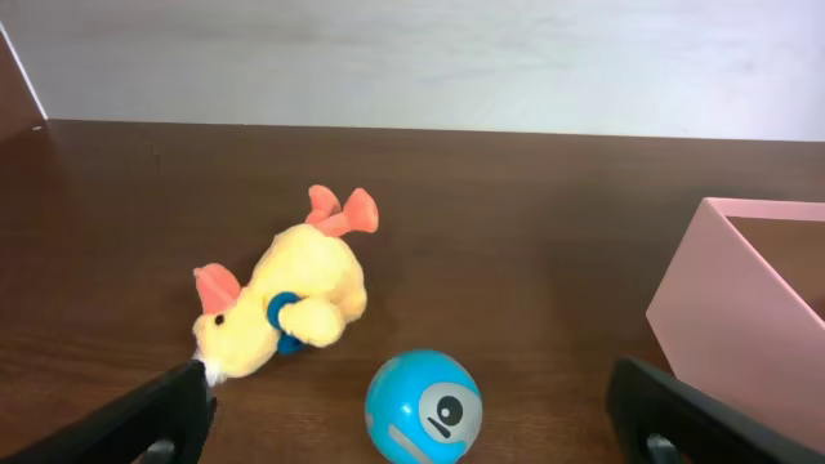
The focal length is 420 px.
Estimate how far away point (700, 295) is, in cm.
24.9
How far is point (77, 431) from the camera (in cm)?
6.3
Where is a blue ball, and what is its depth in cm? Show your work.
Pixel: (422, 411)
Opposite edges: (365, 407), (481, 407)
Size in the image = 481 − 365 = 116 px
Physical size ≈ 5.5 cm
Distance = focal length × physical size ÷ size in the image = 420 × 5.5 ÷ 116 = 19.9 cm
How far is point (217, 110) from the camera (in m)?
0.600
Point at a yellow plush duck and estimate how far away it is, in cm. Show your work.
Pixel: (302, 298)
Opposite edges: (196, 354), (376, 226)
Size in the image = √((376 − 196)² + (354 − 226)²) = 221 px
Physical size ≈ 13.2 cm
Distance = focal length × physical size ÷ size in the image = 420 × 13.2 ÷ 221 = 25.1 cm
